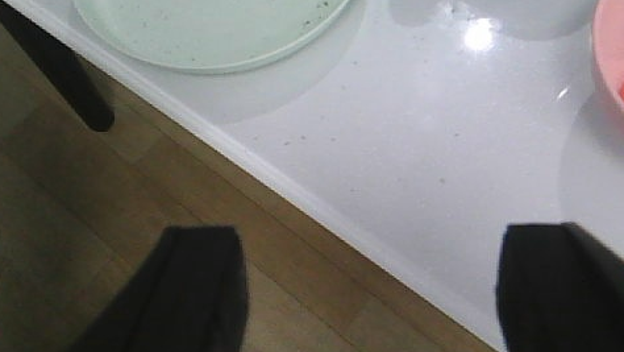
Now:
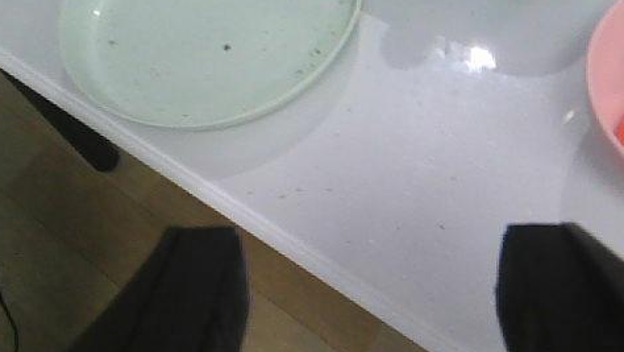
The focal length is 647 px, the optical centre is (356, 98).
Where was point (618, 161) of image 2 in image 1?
[620, 124]
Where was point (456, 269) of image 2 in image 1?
[452, 220]
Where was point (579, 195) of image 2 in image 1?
[578, 155]
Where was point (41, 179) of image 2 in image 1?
[35, 135]
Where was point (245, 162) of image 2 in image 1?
[248, 108]
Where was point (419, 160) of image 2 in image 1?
[421, 114]
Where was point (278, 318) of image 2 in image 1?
[266, 282]
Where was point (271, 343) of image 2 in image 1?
[258, 306]
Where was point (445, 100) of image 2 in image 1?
[450, 57]
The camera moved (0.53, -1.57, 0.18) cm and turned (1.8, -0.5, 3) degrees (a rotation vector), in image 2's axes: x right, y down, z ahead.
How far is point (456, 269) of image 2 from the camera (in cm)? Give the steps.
Same point in image 1: (452, 220)
Lens distortion: small
With the camera's turn undone = (452, 220) rotated by (-1.8, 0.5, -3) degrees = (465, 236)
Shift in y = 236 − 269 = -33 px
Pixels from centre = 236 − 98 = 138 px
Depth = (focal length × move down − pixels from centre × move ahead) ÷ shift = (647 × (-1.57) − 138 × 0.18) ÷ (-33) = (-1015.79 − 24.84) ÷ (-33) = -1040.63 ÷ (-33) = 31.5 cm
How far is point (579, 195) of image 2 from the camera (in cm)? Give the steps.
Same point in image 1: (578, 155)
Lens distortion: small
With the camera's turn undone = (578, 155) rotated by (-1.8, 0.5, -3) degrees = (588, 164)
Shift in y = 164 − 195 = -31 px
Pixels from centre = 164 − 98 = 66 px
Depth = (focal length × move down − pixels from centre × move ahead) ÷ shift = (647 × (-1.57) − 66 × 0.18) ÷ (-31) = (-1015.79 − 11.88) ÷ (-31) = -1027.67 ÷ (-31) = 33.2 cm
